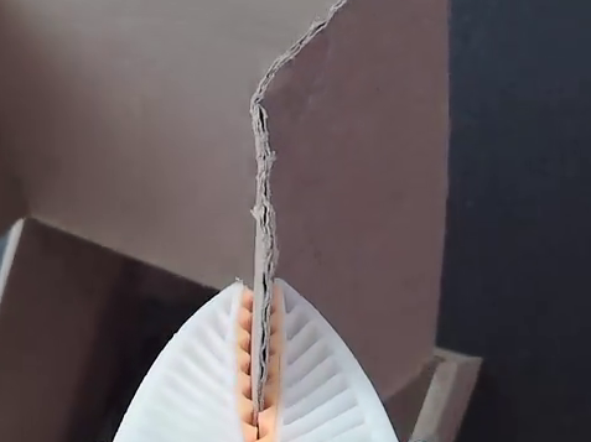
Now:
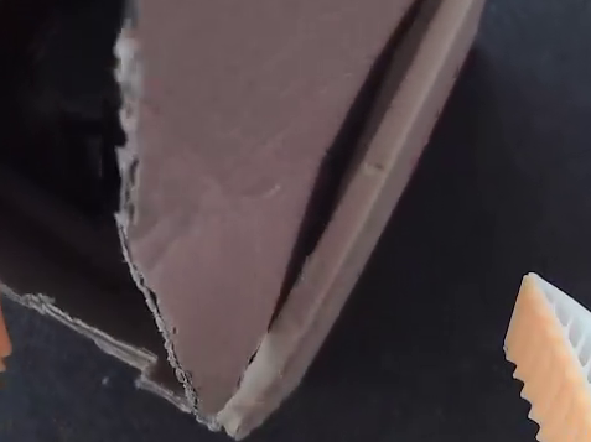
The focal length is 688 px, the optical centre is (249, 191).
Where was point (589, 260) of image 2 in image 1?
out of view
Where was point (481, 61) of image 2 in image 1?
[488, 405]
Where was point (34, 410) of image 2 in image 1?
out of view
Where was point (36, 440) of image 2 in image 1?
out of view
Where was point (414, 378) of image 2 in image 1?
out of view
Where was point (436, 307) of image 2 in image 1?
out of view
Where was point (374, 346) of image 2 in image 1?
out of view
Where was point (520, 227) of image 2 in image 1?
out of view
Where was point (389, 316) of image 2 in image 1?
out of view
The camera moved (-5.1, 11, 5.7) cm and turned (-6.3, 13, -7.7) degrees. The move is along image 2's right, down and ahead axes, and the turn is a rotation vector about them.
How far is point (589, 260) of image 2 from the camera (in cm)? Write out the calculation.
Same point in image 1: out of view, so can't triangulate
Depth ≈ 19.6 cm
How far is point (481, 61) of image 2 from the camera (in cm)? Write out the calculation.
Same point in image 1: (488, 405)
Lens distortion: too large to triangulate
Depth ≈ 21.5 cm
